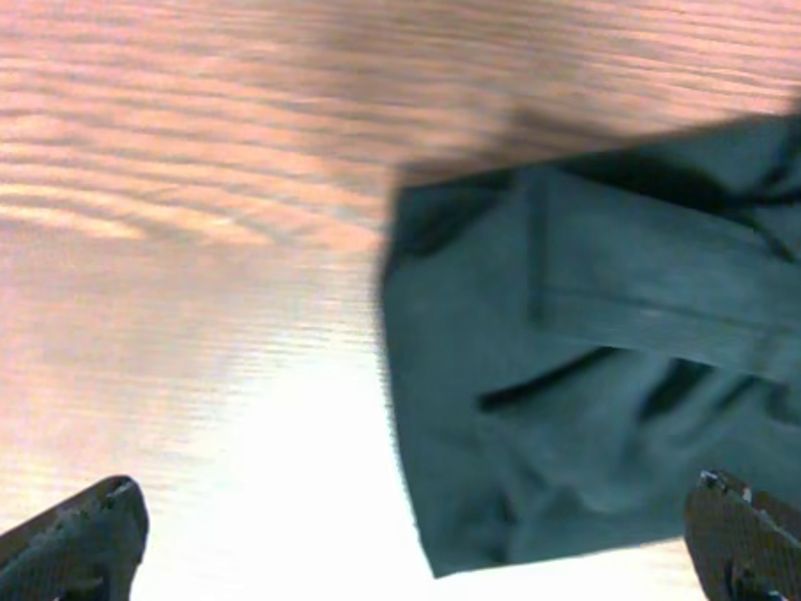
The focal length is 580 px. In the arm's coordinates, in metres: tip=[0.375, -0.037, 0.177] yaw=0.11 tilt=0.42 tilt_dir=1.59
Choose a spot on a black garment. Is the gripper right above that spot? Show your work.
Black garment: at (679, 308)
Going straight down, the gripper lands at: (400, 358)
Gap right in the image ≈ 0.131 m
Gap up in the image ≈ 0.025 m
Image right, in the arm's axes = (cos(yaw), sin(yaw)) = (cos(0.11), sin(0.11)) = (0.994, 0.110)
Image up, in the arm's axes = (-sin(yaw), cos(yaw)) = (-0.110, 0.994)
Move = gap right × image right + gap up × image up = 0.131 × (0.994, 0.110) + 0.025 × (-0.110, 0.994) = (0.127, 0.039) m
Goal = tip + move = (0.375, -0.037) + (0.127, 0.039) = (0.502, 0.002) m
Distance to move = √(0.127² + 0.039²) = 0.133 m
Lined up (within 0.02 m)? 0.133 ≥ 0.02, so no
